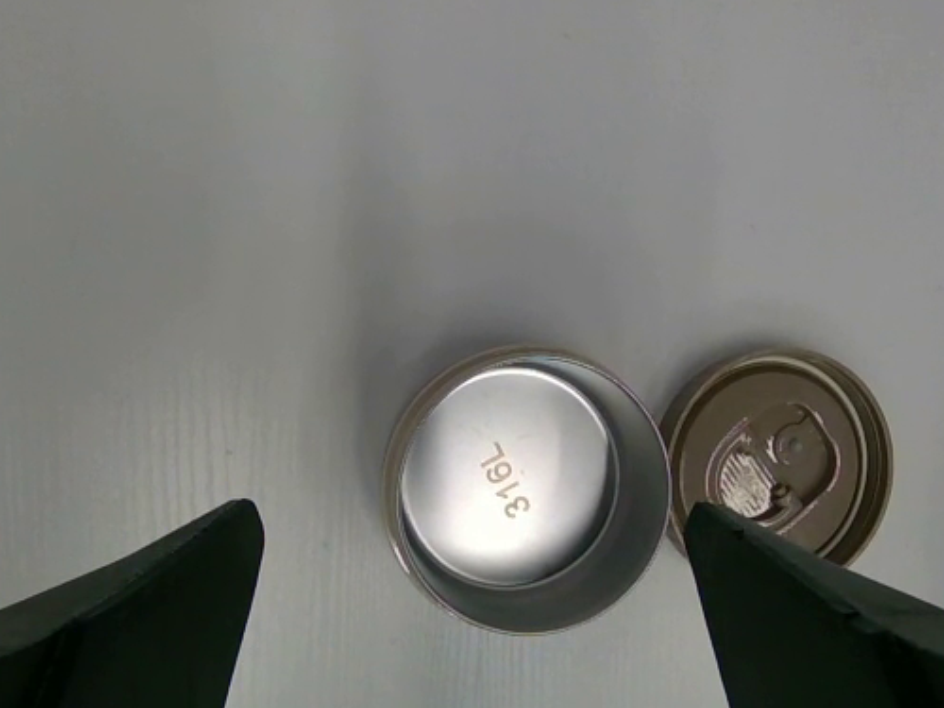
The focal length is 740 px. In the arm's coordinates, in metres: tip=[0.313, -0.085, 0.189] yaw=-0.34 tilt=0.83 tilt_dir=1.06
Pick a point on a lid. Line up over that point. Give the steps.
Lid: pixel (776, 438)
Going straight down, the gripper lands at: (407, 452)
Offset right in the image ~ 0.174 m
Offset up in the image ~ 0.006 m
Image right, in the arm's axes = (cos(yaw), sin(yaw)) = (cos(-0.34), sin(-0.34)) = (0.943, -0.333)
Image up, in the arm's axes = (-sin(yaw), cos(yaw)) = (0.333, 0.943)
Move = offset right * image right + offset up * image up = 0.174 * (0.943, -0.333) + 0.006 * (0.333, 0.943) = (0.166, -0.052) m
Goal = tip + move = (0.313, -0.085) + (0.166, -0.052) = (0.479, -0.137) m
Distance to move = sqrt(0.166**2 + (-0.052)**2) = 0.174 m
Lined up before the move (within 0.02 m)? 0.174 >= 0.02, so no
